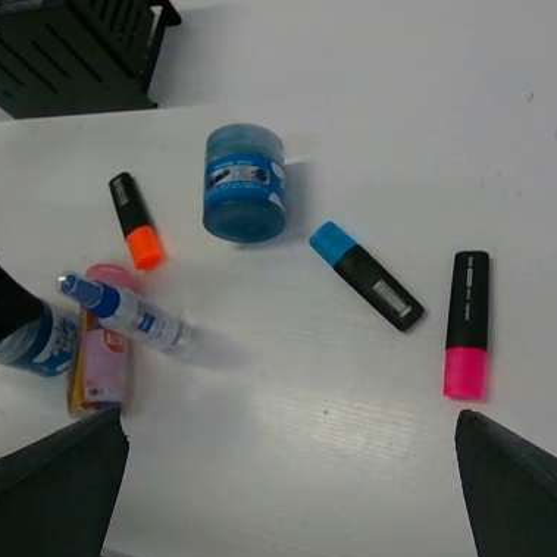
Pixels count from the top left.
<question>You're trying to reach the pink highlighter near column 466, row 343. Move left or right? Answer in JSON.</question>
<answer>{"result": "right"}</answer>
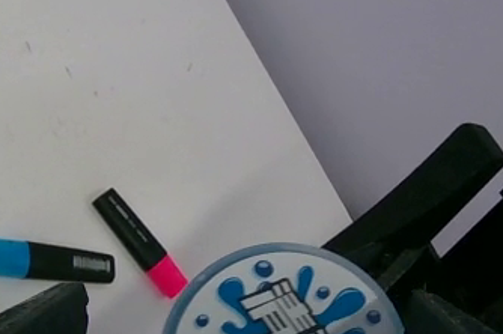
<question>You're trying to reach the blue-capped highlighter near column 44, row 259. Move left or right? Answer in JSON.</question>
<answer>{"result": "left"}</answer>
